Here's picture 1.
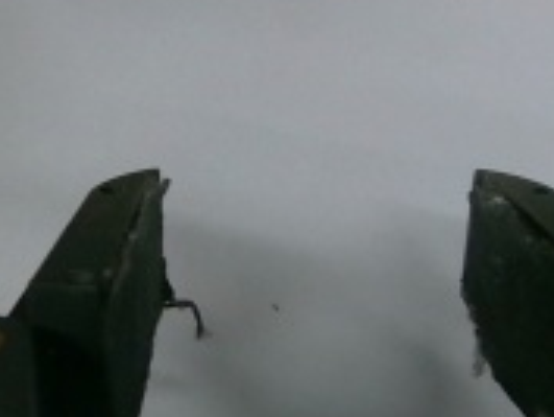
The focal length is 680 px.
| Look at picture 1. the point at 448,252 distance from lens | 128 millimetres |
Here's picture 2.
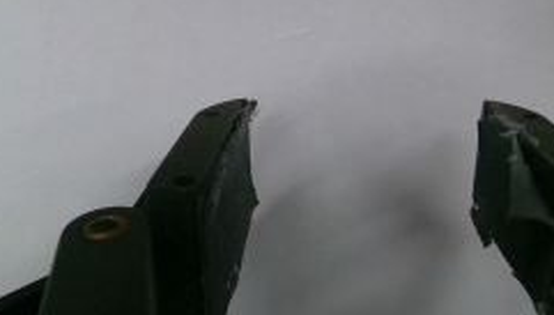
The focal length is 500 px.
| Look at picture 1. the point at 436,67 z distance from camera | 151 millimetres |
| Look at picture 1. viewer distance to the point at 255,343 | 121 millimetres |
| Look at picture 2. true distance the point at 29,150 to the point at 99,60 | 31 millimetres |
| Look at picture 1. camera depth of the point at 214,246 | 130 millimetres |
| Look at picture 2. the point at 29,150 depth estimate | 131 millimetres |
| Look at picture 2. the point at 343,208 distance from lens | 122 millimetres |
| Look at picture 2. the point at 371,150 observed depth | 128 millimetres |
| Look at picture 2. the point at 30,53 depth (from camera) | 145 millimetres |
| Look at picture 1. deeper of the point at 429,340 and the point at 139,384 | the point at 429,340 |
